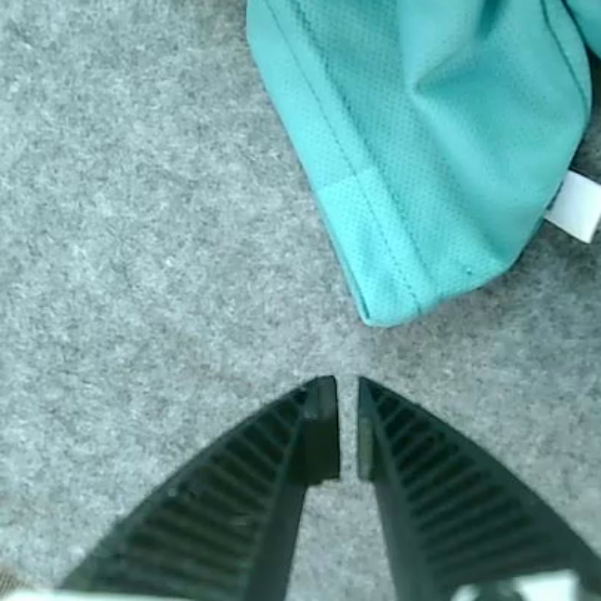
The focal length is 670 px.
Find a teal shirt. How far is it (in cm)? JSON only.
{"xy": [417, 49], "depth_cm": 15.1}
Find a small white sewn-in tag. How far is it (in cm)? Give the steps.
Pixel: (579, 205)
Endpoints: (565, 232), (592, 179)
Size in pixels = √((592 - 565)² + (232 - 179)²) = 59 px
Physical size ≈ 1.4 cm
Distance from the camera = focal length × physical size / size in pixels = 670 × 1.4 / 59 = 15.9 cm
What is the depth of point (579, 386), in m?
0.182
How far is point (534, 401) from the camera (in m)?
0.185
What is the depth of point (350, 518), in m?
0.201
